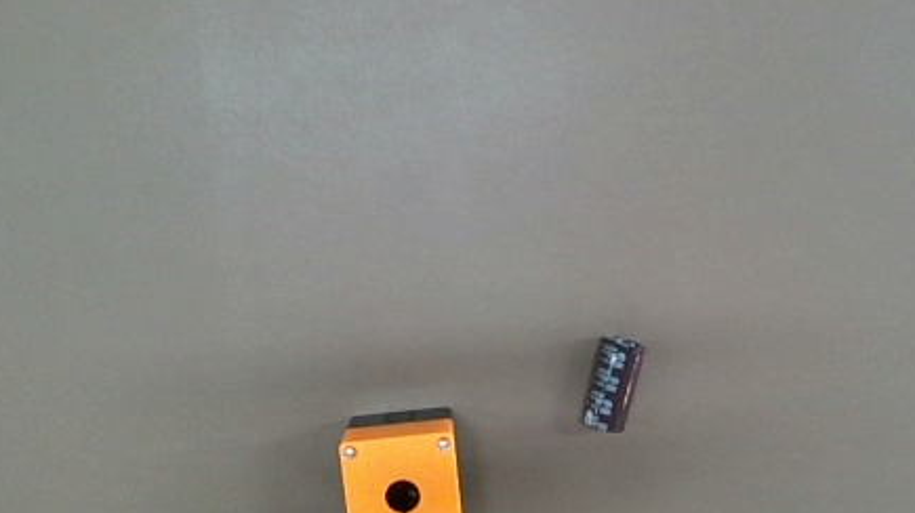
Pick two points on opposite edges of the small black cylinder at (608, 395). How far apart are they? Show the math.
True size: about 6.4 cm
Endpoints: (600, 431), (623, 340)
Size in the image = sqrt((623 - 600)^2 + (431 - 340)^2) = 94 px
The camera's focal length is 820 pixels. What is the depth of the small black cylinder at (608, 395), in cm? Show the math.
Distance = focal length * true size / size in the image = 820 * 6.4 / 94 = 55.8 cm
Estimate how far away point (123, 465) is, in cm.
55.9
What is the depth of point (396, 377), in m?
0.563
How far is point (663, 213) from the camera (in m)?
0.557
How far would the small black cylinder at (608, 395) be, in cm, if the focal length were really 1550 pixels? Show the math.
Distance = focal length * true size / size in the image = 1550 * 6.4 / 94 = 105.5 cm
